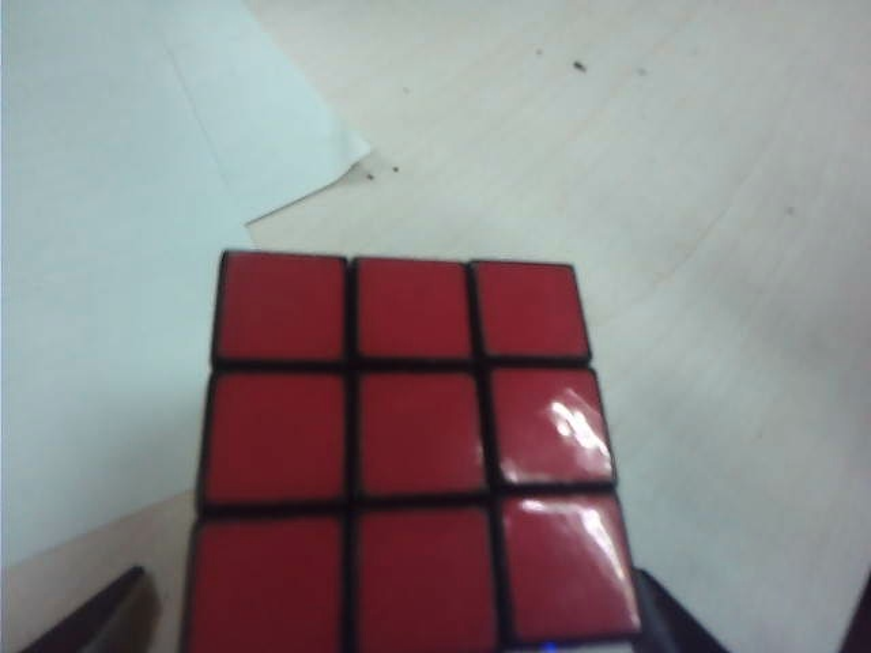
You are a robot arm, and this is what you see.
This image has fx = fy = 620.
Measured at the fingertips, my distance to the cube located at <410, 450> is twenty-four millimetres.
